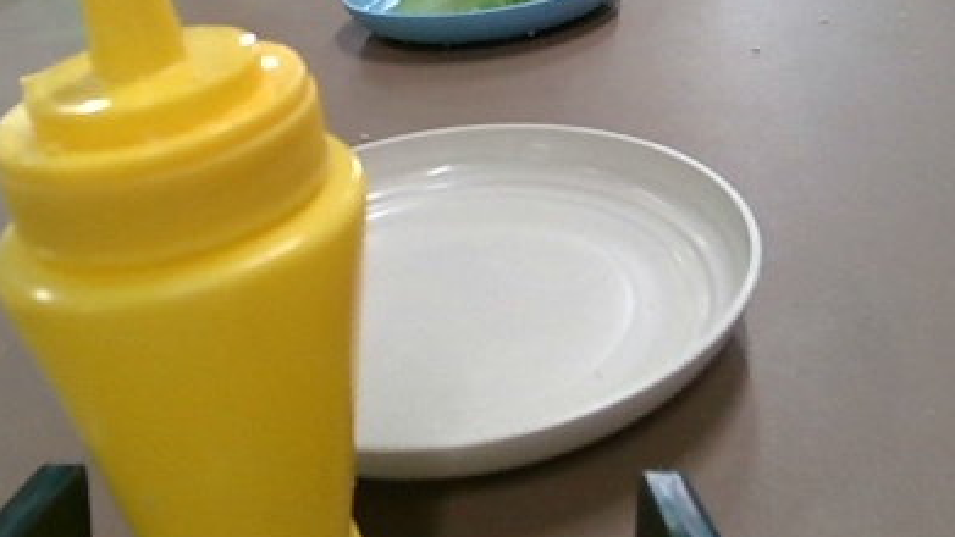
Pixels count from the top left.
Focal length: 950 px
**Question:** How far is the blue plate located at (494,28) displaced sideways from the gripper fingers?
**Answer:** Right by 5.1 centimeters

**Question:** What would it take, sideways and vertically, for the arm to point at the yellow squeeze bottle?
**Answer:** Left by 1.6 centimeters, up by 5.6 centimeters

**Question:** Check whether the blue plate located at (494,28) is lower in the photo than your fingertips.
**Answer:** No

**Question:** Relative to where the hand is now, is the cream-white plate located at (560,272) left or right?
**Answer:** Right

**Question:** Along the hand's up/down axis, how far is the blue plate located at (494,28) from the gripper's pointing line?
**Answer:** Up by 8.4 centimeters

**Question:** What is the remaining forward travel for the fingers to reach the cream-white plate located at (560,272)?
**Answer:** 16.4 centimeters

